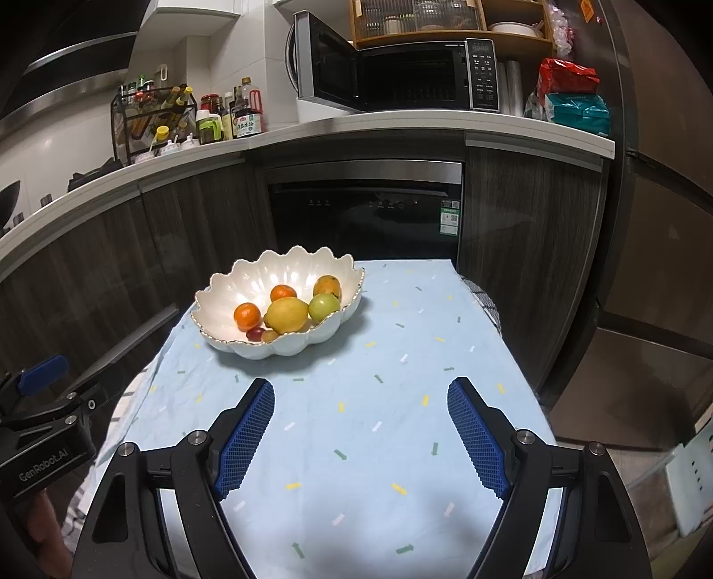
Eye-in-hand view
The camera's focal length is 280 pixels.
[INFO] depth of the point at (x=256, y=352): 12.6 inches.
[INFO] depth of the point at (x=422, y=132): 19.6 inches.
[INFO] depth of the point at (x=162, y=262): 22.3 inches.
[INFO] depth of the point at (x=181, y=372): 13.5 inches.
